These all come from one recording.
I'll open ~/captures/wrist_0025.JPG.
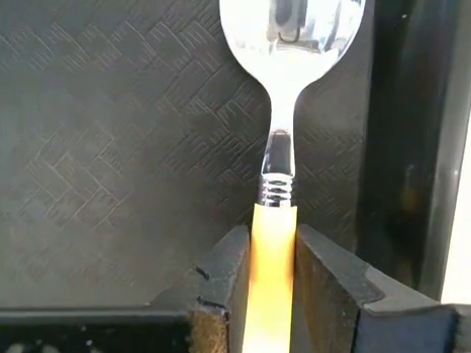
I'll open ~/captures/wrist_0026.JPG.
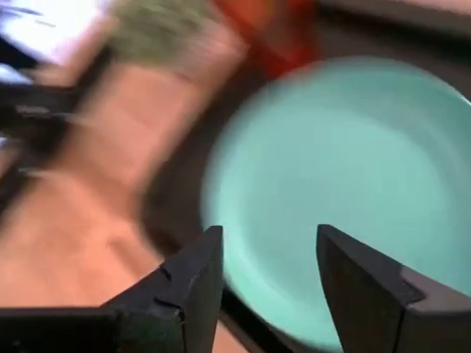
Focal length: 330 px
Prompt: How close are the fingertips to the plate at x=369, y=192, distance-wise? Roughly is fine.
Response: Around 9 in to the plate at x=369, y=192.

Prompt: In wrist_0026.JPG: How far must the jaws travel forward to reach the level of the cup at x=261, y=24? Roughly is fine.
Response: 10 in from the fingertips.

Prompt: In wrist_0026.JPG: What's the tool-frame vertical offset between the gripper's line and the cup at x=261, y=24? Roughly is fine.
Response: It's 3 in up.

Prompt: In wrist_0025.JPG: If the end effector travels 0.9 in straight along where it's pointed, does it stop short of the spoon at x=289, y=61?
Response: No.

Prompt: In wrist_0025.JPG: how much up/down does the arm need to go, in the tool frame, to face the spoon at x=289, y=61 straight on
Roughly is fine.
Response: 2 in up relative to the gripper axis.

